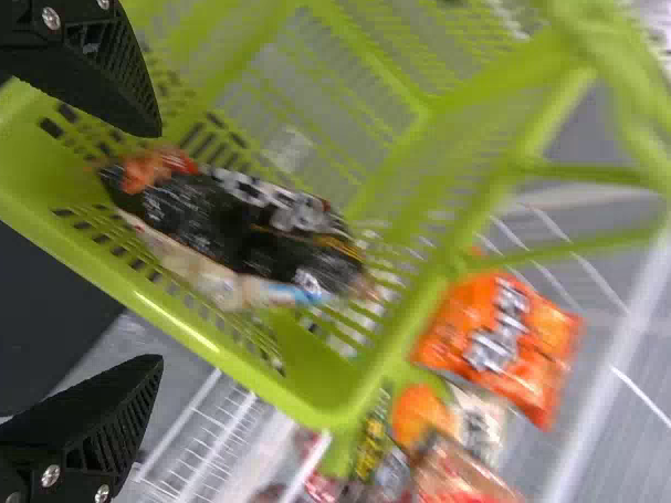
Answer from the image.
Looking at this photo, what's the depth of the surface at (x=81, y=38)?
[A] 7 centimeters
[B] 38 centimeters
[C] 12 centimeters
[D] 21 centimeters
[C] 12 centimeters

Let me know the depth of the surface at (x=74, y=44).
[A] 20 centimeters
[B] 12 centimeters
[B] 12 centimeters

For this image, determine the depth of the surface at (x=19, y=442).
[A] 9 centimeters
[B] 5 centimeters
[A] 9 centimeters

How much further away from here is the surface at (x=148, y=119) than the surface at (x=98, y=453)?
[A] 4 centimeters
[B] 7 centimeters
[A] 4 centimeters

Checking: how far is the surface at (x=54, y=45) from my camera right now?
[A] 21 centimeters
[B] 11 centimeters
[B] 11 centimeters

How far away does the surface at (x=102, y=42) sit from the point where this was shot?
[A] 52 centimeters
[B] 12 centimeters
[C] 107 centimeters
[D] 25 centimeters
[B] 12 centimeters

